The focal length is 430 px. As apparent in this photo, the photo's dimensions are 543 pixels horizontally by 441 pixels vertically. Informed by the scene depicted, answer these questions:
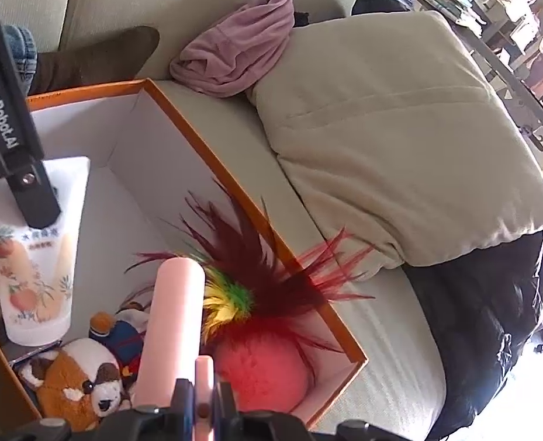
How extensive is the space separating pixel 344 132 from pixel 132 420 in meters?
0.506

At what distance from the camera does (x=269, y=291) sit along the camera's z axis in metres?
0.290

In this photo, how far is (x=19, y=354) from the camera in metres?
0.226

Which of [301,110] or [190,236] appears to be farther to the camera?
[301,110]

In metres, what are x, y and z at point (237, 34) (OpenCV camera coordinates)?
(-0.038, -0.256, 0.558)

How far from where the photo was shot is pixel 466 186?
53.4cm

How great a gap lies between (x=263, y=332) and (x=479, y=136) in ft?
1.472

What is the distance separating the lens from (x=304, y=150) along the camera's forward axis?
0.545 meters

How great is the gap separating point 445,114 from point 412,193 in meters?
0.137

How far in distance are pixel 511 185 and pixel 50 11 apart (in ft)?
2.063

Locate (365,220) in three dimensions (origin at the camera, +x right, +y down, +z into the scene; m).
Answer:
(0.112, -0.002, 0.515)

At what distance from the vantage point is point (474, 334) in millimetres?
549

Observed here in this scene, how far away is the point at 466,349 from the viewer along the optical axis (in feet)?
1.789

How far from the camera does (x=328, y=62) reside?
584mm

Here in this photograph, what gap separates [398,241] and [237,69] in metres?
0.309

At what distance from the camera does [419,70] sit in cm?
58.5

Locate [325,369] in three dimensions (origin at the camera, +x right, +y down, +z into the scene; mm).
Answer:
(40, 102, 289)

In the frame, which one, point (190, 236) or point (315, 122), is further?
point (315, 122)

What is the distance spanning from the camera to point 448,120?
0.557 metres

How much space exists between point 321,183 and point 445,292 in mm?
233
